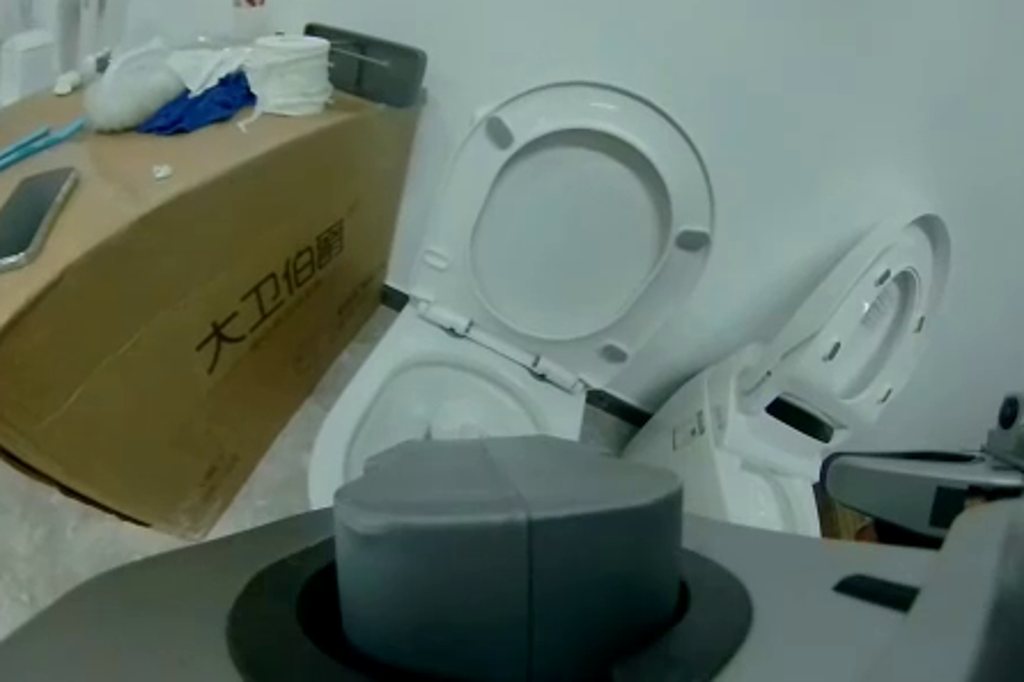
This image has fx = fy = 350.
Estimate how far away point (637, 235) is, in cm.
41.7
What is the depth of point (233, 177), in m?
0.308
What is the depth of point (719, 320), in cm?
77.2
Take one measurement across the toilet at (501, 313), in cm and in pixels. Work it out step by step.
True size ≈ 35.3 cm
Endpoints: (413, 270), (619, 371)
Size in the image = √((619 - 413)² + (371 - 270)²) = 229 px
